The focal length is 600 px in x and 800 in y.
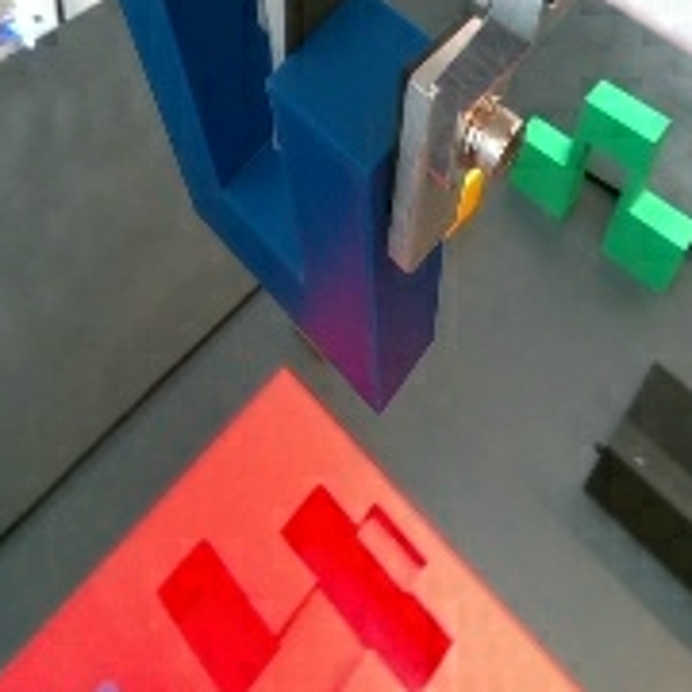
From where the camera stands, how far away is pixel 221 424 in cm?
45.7

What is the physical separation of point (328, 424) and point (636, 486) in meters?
0.203

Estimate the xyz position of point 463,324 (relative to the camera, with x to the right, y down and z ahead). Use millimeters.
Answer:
(98, -14, 509)

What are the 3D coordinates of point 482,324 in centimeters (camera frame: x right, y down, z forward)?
(11.4, -1.4, 51.0)

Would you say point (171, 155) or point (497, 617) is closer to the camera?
point (497, 617)

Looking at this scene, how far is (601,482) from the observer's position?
1.399ft

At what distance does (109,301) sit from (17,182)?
88 mm

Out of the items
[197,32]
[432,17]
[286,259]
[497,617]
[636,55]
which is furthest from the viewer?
[432,17]

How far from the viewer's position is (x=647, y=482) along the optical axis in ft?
1.294

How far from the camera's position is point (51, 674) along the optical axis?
0.322 metres

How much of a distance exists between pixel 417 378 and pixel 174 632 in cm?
23.3

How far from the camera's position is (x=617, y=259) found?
1.786 feet

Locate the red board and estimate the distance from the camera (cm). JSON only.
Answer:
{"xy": [267, 628], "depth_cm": 34.0}

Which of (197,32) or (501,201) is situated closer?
(197,32)

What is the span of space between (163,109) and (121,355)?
0.274 m

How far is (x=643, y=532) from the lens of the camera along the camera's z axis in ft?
1.375

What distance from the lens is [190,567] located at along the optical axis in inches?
14.26

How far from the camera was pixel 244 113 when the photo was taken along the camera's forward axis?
0.200 meters
